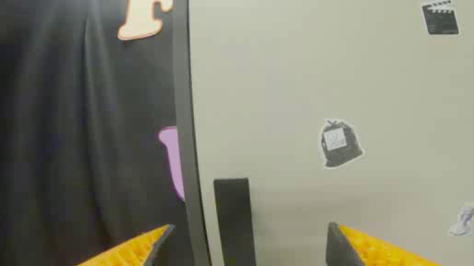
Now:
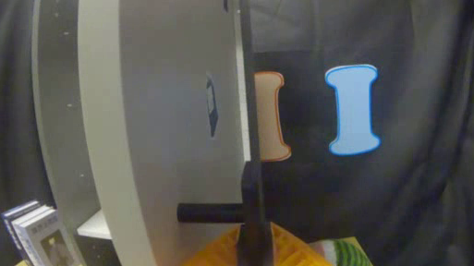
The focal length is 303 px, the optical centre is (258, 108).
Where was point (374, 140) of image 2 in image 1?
out of view
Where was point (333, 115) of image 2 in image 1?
hidden
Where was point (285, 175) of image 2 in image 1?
hidden
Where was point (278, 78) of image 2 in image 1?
hidden
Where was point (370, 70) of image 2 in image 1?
out of view
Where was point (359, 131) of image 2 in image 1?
out of view
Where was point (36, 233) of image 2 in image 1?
out of view
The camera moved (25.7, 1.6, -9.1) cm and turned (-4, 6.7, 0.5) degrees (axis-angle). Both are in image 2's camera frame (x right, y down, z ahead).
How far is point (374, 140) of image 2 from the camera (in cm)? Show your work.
Match in image 1: out of view, so can't triangulate
Depth: about 92.1 cm
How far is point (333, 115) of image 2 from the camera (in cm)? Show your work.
Match in image 1: hidden, so can't triangulate
Depth: about 93.6 cm
